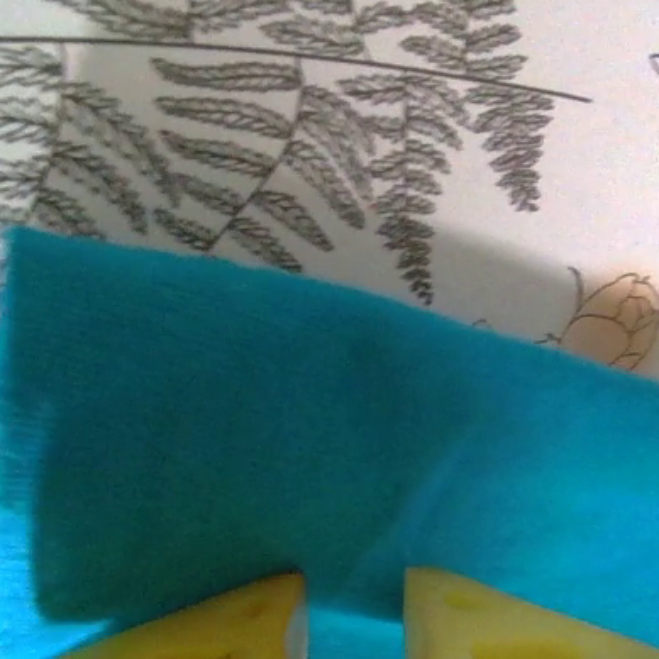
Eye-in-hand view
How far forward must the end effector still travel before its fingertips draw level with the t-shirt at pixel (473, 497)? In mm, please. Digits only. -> 5
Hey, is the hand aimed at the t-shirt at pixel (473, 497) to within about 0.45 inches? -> No.
